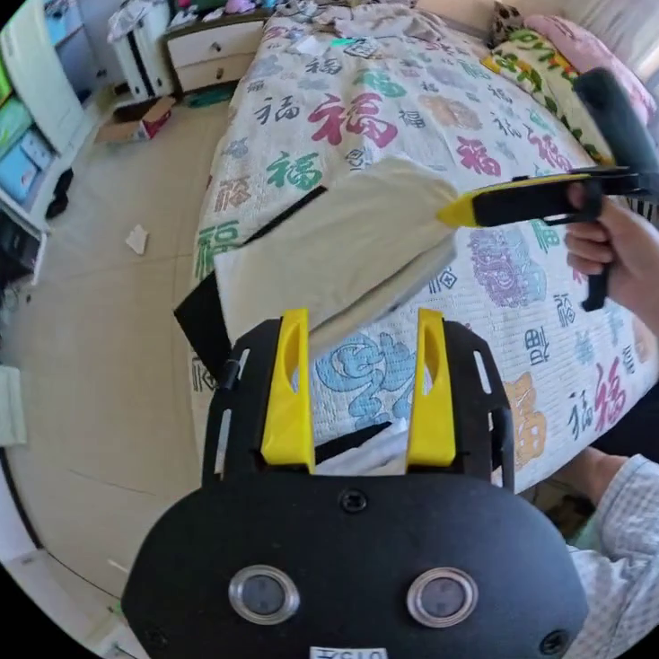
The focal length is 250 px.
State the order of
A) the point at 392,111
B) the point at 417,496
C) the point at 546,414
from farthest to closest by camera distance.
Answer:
1. the point at 392,111
2. the point at 546,414
3. the point at 417,496

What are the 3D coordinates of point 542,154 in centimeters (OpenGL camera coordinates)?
(61.1, 50.1, -44.2)

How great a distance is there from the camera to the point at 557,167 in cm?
43.8

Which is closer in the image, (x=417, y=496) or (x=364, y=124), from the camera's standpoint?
(x=417, y=496)

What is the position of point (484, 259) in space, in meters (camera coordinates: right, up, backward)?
(0.269, 0.118, -0.375)

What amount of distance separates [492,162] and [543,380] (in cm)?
49.2

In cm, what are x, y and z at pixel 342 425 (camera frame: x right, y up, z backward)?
(1.6, -13.1, -33.4)

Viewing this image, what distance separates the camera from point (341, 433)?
0.332m

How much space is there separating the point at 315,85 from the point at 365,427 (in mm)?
745

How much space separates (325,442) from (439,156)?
0.564 m

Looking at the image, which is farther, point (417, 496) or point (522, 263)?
point (522, 263)

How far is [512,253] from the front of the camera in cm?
38.1

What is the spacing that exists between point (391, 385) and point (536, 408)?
0.934 feet

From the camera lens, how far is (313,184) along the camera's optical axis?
15.35 inches

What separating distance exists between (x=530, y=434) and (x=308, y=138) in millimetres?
698

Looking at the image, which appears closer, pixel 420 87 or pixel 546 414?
pixel 546 414

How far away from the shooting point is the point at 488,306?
1.193 feet

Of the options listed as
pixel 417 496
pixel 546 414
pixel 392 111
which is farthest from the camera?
pixel 392 111

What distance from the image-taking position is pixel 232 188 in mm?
395

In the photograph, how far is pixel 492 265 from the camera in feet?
1.228

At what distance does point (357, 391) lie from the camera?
13.49 inches

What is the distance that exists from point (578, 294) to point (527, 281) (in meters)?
0.175

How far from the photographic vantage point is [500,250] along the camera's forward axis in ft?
1.246
